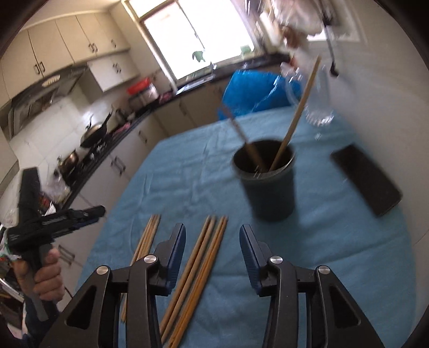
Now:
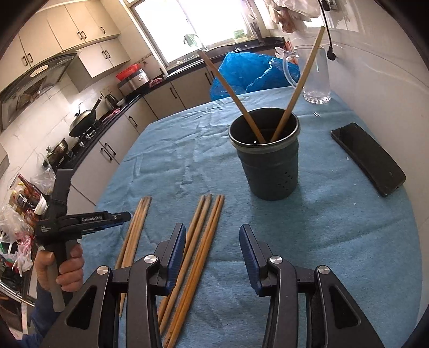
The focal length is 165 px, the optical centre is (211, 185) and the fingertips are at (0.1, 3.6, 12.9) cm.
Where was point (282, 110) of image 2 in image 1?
[279, 142]
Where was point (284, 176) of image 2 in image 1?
[282, 199]
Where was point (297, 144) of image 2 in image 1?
[294, 171]
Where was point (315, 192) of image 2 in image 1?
[312, 214]
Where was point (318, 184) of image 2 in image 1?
[315, 206]
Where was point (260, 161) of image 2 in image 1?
[260, 186]
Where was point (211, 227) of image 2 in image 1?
[215, 246]
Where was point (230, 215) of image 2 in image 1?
[232, 235]
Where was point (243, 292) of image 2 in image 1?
[241, 303]
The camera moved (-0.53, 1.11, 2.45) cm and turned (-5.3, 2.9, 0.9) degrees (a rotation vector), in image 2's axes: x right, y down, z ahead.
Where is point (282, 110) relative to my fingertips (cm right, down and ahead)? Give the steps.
Match in image 1: (279, 142)
Lens distortion: too large to triangulate
Depth: about 17.1 cm
Right of the camera: about 8.6 cm
Down from the camera: about -9.1 cm
From the fingertips = (right, down, depth) - fingertips = (8.6, -9.1, 17.1) - (0.1, 3.6, 12.9) = (8.5, -12.7, 4.2) cm
Is that point where the fingertips would close? no
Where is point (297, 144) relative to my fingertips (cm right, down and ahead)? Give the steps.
Match in image 1: (294, 171)
Lens distortion: too large to triangulate
Depth: about 15.6 cm
Right of the camera: about 9.2 cm
Down from the camera: about -4.5 cm
From the fingertips = (right, down, depth) - fingertips = (9.2, -4.5, 15.6) - (0.1, 3.6, 12.9) = (9.1, -8.1, 2.7) cm
Is that point where the fingertips would close? no
